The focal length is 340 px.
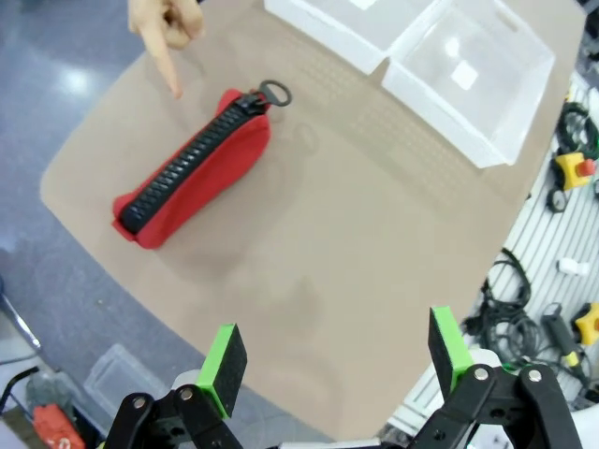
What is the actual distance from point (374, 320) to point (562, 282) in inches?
21.33

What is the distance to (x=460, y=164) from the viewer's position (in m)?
0.455

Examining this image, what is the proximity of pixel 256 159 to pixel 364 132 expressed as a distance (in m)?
0.153

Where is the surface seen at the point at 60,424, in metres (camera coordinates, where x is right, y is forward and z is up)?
(-0.963, 0.946, -0.778)

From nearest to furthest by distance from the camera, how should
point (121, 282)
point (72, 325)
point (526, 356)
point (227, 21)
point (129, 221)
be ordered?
point (129, 221) → point (121, 282) → point (227, 21) → point (526, 356) → point (72, 325)

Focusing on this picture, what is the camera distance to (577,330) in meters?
0.591

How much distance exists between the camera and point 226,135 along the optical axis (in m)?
0.322

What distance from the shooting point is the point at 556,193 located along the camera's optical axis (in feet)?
1.984

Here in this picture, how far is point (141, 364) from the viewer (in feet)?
4.032

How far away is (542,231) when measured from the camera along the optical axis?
2.023 feet

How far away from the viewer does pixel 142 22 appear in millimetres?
282

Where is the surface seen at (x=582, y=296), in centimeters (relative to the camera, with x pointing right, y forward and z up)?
(69.2, 61.7, -16.3)

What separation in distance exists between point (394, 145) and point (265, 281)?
250mm

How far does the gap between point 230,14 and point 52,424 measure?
1.523 m

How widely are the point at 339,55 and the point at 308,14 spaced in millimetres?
80

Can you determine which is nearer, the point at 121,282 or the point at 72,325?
the point at 121,282

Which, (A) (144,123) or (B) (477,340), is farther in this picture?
(B) (477,340)

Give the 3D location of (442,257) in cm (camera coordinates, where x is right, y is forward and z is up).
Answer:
(19.4, 43.9, -3.8)

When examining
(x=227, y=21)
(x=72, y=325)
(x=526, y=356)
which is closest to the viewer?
(x=227, y=21)

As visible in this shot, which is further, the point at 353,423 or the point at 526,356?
the point at 526,356

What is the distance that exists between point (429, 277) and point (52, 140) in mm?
1645

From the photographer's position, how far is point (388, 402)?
416 millimetres

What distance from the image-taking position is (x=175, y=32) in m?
0.322
